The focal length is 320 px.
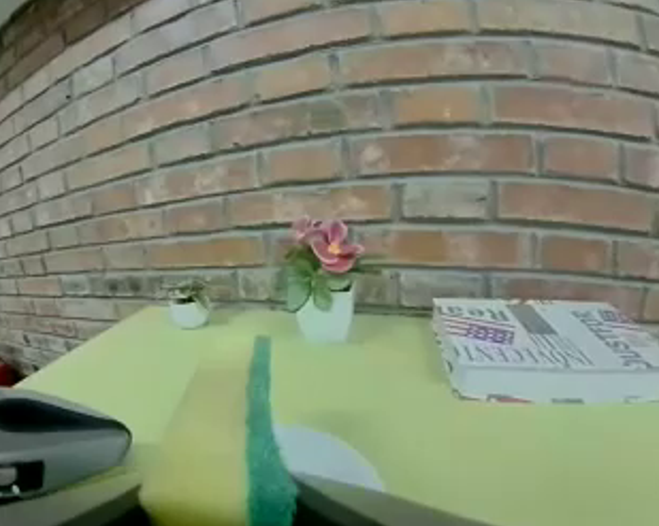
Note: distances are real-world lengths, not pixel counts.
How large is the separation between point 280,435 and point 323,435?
33 millimetres

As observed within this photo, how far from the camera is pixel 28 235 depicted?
57.0 centimetres

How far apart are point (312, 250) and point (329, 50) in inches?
10.78

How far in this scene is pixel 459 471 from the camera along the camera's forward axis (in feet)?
0.660

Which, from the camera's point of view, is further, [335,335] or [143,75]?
[143,75]

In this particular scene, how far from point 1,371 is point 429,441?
1207 millimetres

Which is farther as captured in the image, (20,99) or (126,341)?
(20,99)

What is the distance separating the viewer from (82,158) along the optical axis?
19.51 inches

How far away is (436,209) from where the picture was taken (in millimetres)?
430

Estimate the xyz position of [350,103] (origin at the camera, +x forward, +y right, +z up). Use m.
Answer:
(0.417, 0.034, 0.206)

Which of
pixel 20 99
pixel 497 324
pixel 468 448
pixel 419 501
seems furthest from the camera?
pixel 20 99

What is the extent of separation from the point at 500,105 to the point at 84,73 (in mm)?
663

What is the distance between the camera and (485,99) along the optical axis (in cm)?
39.0

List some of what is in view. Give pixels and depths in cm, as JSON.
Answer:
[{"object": "sponge", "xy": [218, 490], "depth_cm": 6.5}, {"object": "plate", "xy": [340, 465], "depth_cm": 19.4}]

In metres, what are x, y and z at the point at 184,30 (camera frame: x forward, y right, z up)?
(0.418, -0.194, 0.367)

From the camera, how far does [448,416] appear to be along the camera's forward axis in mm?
259

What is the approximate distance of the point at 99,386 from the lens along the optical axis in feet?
0.919

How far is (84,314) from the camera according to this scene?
0.589 meters
